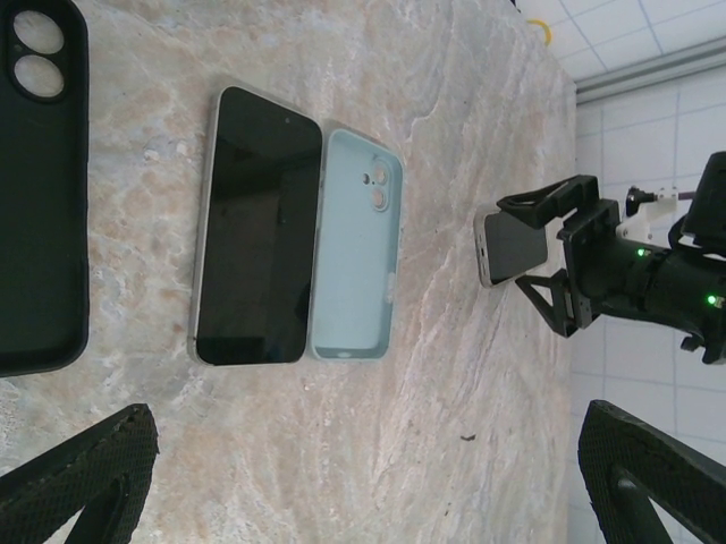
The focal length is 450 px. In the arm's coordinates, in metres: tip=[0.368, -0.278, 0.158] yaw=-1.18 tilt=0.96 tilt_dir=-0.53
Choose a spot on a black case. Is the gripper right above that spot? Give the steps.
Black case: at (40, 181)
Going straight down, the gripper lands at: (113, 359)
Error right in the image: about -0.029 m
Error up in the image: about 0.075 m
Image right, in the arm's axes = (cos(yaw), sin(yaw)) = (cos(-1.18), sin(-1.18)) = (0.381, -0.925)
Image up, in the arm's axes = (-sin(yaw), cos(yaw)) = (0.925, 0.381)
Move = error right * image right + error up * image up = -0.029 * (0.381, -0.925) + 0.075 * (0.925, 0.381) = (0.058, 0.055) m
Goal = tip + move = (0.368, -0.278) + (0.058, 0.055) = (0.426, -0.223) m
Length of the move = sqrt(0.058^2 + 0.055^2) = 0.080 m
Lined up (within 0.02 m)? 0.080 >= 0.02, so no
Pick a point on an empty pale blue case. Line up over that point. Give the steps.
Empty pale blue case: at (355, 258)
Going straight down, the gripper lands at: (113, 359)
Error right in the image: about 0.154 m
Error up in the image: about 0.052 m
Image right, in the arm's axes = (cos(yaw), sin(yaw)) = (cos(-1.18), sin(-1.18)) = (0.381, -0.925)
Image up, in the arm's axes = (-sin(yaw), cos(yaw)) = (0.925, 0.381)
Move = error right * image right + error up * image up = 0.154 * (0.381, -0.925) + 0.052 * (0.925, 0.381) = (0.107, -0.123) m
Goal = tip + move = (0.368, -0.278) + (0.107, -0.123) = (0.475, -0.401) m
Length of the move = sqrt(0.107^2 + (-0.123)^2) = 0.163 m
Already lined up (within 0.02 m)? 0.163 >= 0.02, so no
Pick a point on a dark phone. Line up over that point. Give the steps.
Dark phone: at (255, 228)
Going straight down, the gripper lands at: (113, 359)
Error right in the image: about 0.068 m
Error up in the image: about 0.064 m
Image right, in the arm's axes = (cos(yaw), sin(yaw)) = (cos(-1.18), sin(-1.18)) = (0.381, -0.925)
Image up, in the arm's axes = (-sin(yaw), cos(yaw)) = (0.925, 0.381)
Move = error right * image right + error up * image up = 0.068 * (0.381, -0.925) + 0.064 * (0.925, 0.381) = (0.085, -0.039) m
Goal = tip + move = (0.368, -0.278) + (0.085, -0.039) = (0.453, -0.317) m
Length of the move = sqrt(0.085^2 + (-0.039)^2) = 0.094 m
Already lined up (within 0.02 m)? 0.094 >= 0.02, so no
